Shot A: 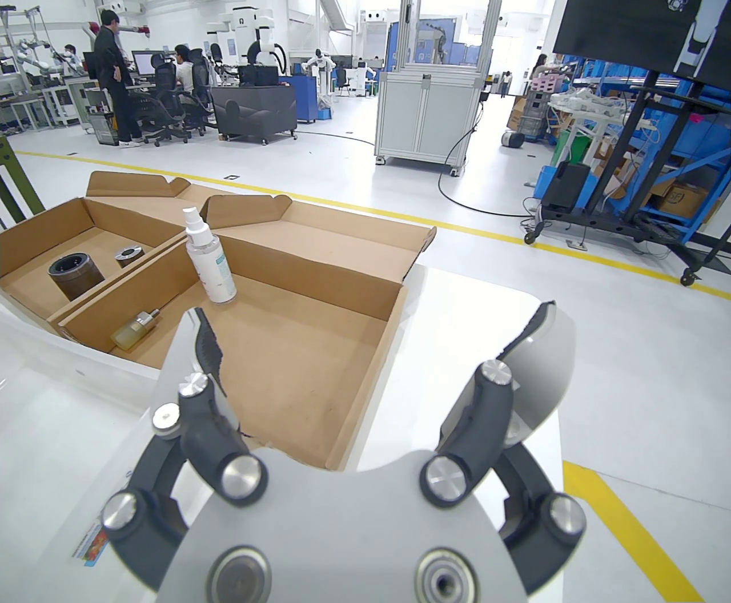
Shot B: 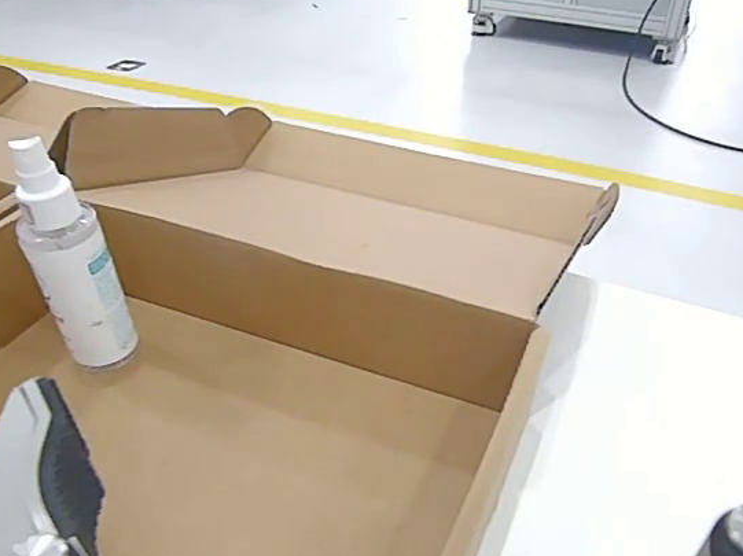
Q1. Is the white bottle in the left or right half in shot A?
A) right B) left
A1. B) left

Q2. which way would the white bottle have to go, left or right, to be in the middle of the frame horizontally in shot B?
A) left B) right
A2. B) right

